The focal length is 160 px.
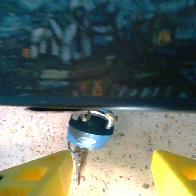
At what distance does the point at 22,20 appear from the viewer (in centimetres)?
4.6

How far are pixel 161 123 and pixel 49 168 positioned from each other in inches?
2.74

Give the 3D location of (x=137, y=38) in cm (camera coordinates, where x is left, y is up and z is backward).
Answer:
(-0.8, 1.2, -3.3)

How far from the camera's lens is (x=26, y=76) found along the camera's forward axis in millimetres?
45

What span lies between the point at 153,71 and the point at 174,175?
0.05 metres

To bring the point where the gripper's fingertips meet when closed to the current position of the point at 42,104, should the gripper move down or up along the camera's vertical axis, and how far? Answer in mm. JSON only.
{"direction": "up", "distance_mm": 34}

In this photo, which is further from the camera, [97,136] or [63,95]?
[97,136]

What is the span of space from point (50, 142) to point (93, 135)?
6.2 cm

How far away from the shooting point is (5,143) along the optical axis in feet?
0.51

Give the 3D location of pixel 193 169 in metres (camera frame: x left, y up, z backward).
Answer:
(-0.042, -0.032, -0.067)

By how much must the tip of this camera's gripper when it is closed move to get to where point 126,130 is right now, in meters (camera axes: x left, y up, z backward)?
(-0.011, 0.013, -0.017)

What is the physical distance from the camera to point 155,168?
0.09m

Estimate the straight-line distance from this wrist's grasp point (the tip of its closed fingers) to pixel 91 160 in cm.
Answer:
3.1

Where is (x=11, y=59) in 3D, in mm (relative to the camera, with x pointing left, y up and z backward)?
(25, 11, -48)

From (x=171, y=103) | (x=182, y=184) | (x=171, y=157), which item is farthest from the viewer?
(x=171, y=157)

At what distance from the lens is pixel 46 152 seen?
13.6 cm

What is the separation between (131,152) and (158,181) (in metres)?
0.03

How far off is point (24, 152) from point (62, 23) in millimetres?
137

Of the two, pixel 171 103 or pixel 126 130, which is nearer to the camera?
pixel 171 103

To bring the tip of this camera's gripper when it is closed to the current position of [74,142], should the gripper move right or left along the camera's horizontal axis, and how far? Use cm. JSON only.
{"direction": "left", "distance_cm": 2.2}

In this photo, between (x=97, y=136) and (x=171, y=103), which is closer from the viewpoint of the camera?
(x=171, y=103)

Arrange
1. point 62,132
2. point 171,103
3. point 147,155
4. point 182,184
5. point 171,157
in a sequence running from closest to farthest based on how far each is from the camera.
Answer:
point 171,103, point 182,184, point 171,157, point 147,155, point 62,132

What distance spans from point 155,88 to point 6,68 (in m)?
0.04

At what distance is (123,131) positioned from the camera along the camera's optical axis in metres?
0.11

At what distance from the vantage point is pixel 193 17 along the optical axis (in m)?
0.03

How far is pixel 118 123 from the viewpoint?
111mm

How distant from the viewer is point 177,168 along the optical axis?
0.215 ft
